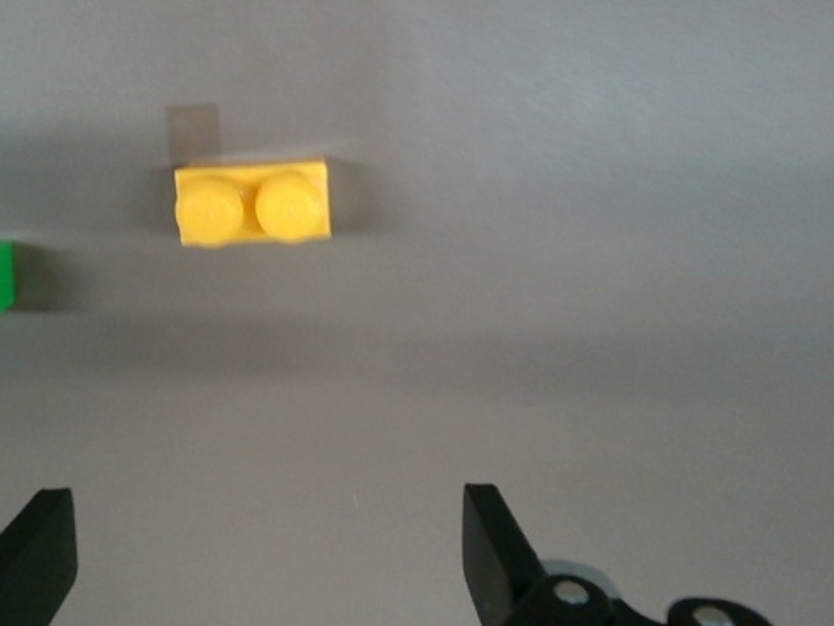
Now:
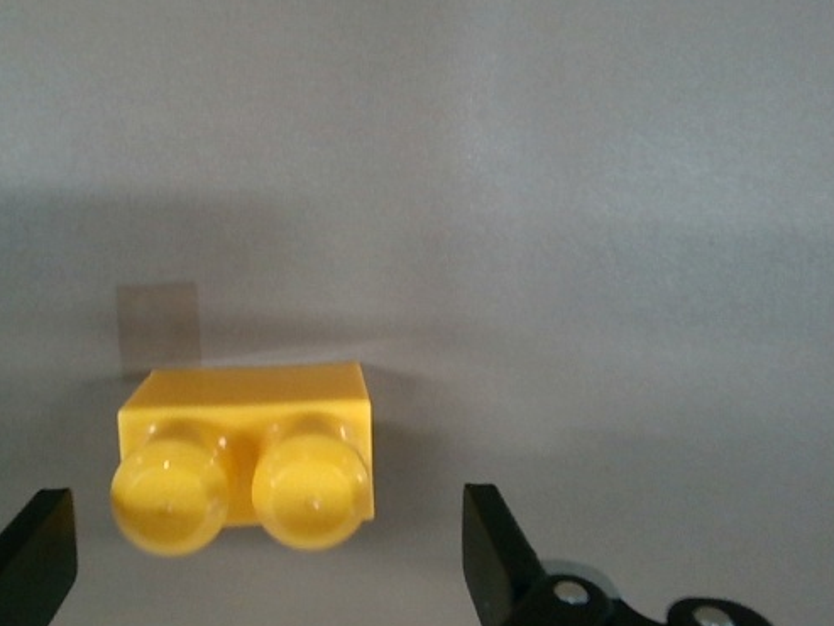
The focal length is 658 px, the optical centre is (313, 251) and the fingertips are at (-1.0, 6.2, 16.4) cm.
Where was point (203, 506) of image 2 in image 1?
[229, 210]
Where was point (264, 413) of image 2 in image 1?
[262, 172]
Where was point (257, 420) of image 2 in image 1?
[257, 176]
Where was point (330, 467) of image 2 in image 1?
[302, 193]
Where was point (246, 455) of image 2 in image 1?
[251, 197]
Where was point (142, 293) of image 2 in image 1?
[182, 111]
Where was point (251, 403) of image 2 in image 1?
[254, 168]
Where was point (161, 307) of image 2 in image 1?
[195, 121]
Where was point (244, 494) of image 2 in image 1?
[252, 215]
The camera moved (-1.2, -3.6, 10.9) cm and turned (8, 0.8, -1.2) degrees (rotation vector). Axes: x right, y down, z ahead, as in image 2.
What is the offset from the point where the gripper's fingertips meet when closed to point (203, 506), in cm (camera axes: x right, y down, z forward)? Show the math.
In image 1: (229, 210)
Lens distortion: small
With the camera's turn undone = (229, 210) rotated by (-8, -0.8, 1.2) degrees = (219, 300)
Parallax in y = 300 − 506 = -206 px
Pixels from centre = 300 − 251 = 49 px
Depth = (focal length × move down − pixels from centre × move ahead) / parallax = (658 × (-3.6) − 49 × 10.9) / (-206) = (-2368.8 − 534.1) / (-206) = -2902.9 / (-206) = 14.1 cm
Right of the camera = (x − centre x) × depth / focal length = (203 − 313) × 14.1 / 658 = -2.4 cm
Down from the camera = (y − centre y) × depth / focal length = (506 − 251) × 14.1 / 658 = 5.5 cm
From the fingertips = (right, down, depth) − fingertips = (-2.4, 5.5, 14.1) − (-1.0, 6.2, 16.4) = (-1.4, -0.7, -2.3) cm
Would the fingertips close on that exact spot? yes
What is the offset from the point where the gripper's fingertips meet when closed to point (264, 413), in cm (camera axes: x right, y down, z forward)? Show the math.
In image 1: (262, 172)
Lens distortion: small
With the camera's turn undone = (262, 172) rotated by (-8, -0.8, 1.2) degrees = (254, 263)
Parallax in y = 263 − 413 = -150 px
Pixels from centre = 263 − 251 = 12 px
Depth = (focal length × move down − pixels from centre × move ahead) / parallax = (658 × (-3.6) − 12 × 10.9) / (-150) = (-2368.8 − 130.8) / (-150) = -2499.6 / (-150) = 16.7 cm
Right of the camera = (x − centre x) × depth / focal length = (264 − 313) × 16.7 / 658 = -1.2 cm
Down from the camera = (y − centre y) × depth / focal length = (413 − 251) × 16.7 / 658 = 4.1 cm
From the fingertips = (right, down, depth) − fingertips = (-1.2, 4.1, 16.7) − (-1.0, 6.2, 16.4) = (-0.2, -2.1, 0.3) cm
Would the fingertips close on that exact spot? no
